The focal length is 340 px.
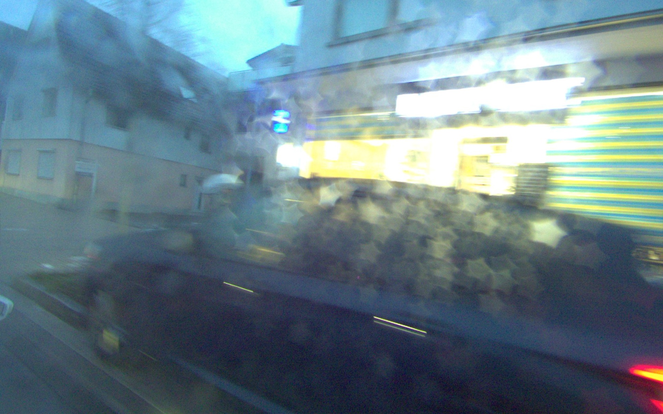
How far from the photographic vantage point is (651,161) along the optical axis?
14.3ft

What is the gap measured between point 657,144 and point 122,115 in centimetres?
2207

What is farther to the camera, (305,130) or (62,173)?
(62,173)

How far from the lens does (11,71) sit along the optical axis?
1771 centimetres

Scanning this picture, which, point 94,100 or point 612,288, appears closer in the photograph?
point 612,288

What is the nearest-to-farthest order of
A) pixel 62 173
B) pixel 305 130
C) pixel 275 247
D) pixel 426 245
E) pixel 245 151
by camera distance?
1. pixel 426 245
2. pixel 275 247
3. pixel 305 130
4. pixel 62 173
5. pixel 245 151

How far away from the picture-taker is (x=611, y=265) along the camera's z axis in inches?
53.2

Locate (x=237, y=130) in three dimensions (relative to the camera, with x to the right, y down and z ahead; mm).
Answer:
(-5953, -5130, 21146)

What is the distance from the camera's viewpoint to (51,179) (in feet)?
49.3

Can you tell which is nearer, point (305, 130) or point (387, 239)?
point (387, 239)

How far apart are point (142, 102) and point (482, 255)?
4.89 m

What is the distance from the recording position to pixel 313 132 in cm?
749

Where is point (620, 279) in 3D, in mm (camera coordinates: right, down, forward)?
(1100, 234, 1304)

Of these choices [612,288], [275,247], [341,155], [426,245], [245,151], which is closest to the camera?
[612,288]

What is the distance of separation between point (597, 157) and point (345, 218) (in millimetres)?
4538

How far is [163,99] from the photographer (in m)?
4.99

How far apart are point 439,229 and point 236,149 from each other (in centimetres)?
2079

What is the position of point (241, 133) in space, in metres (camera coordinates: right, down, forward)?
(-5.66, -4.91, 21.01)

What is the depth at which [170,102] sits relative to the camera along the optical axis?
15.5 feet

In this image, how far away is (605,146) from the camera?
15.2 ft

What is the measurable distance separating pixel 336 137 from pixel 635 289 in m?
6.22

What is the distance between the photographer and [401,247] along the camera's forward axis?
1.70 meters

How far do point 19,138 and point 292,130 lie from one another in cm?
1773
